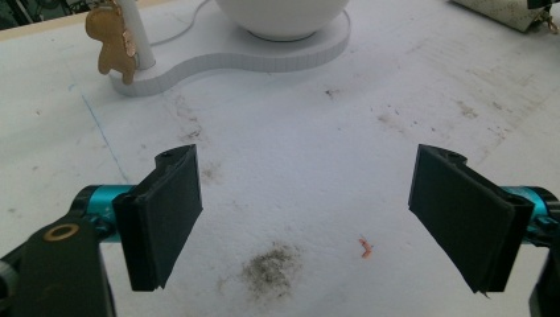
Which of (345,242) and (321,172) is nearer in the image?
(345,242)

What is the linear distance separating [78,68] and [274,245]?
244 millimetres

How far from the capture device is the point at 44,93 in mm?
234

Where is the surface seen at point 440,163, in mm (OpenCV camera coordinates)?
(52, 2, 91)

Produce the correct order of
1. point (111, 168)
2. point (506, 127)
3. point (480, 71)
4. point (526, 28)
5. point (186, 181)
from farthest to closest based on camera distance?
1. point (526, 28)
2. point (480, 71)
3. point (506, 127)
4. point (111, 168)
5. point (186, 181)

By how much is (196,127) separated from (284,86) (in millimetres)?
86

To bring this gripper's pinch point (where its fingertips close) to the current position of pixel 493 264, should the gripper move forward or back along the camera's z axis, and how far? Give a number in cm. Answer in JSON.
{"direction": "back", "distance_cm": 4.2}

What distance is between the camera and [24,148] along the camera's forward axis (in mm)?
195

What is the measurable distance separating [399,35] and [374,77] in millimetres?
95

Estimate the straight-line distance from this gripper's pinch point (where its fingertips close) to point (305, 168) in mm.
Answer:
82

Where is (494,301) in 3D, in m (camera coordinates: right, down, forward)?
(0.109, 0.072, 0.143)

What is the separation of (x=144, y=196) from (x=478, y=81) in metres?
0.31

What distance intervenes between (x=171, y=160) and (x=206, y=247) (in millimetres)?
79

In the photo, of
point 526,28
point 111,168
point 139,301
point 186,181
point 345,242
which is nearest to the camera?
point 186,181

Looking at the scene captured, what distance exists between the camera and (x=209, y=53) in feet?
0.84

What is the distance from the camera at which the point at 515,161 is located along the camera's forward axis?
0.20m

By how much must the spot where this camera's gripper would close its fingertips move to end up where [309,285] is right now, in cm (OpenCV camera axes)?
(0.5, 5.8, 3.1)

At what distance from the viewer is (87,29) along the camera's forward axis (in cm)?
17.7

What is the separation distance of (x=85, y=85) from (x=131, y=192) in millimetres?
225

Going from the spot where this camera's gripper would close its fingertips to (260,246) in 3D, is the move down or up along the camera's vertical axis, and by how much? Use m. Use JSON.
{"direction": "down", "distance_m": 0.042}

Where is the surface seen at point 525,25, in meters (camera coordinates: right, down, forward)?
(0.283, -0.152, 0.326)

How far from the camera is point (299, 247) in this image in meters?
0.16

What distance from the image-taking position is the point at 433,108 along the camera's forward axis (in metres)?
0.24

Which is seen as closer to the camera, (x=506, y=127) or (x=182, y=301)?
(x=182, y=301)

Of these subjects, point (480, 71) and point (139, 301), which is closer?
point (139, 301)

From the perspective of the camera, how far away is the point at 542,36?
330 millimetres

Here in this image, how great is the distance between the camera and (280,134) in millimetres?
214
